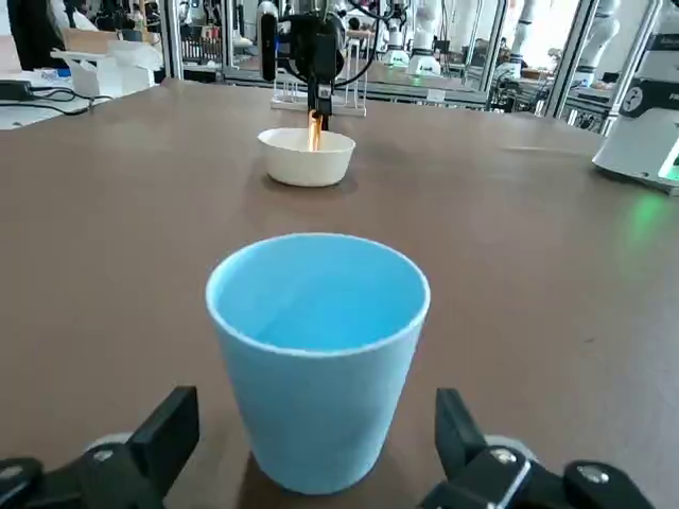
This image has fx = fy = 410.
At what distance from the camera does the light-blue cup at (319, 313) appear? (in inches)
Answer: Around 7.1 in
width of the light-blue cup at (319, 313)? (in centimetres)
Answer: Around 6.4 cm
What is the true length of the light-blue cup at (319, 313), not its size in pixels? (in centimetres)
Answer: Around 9.9 cm
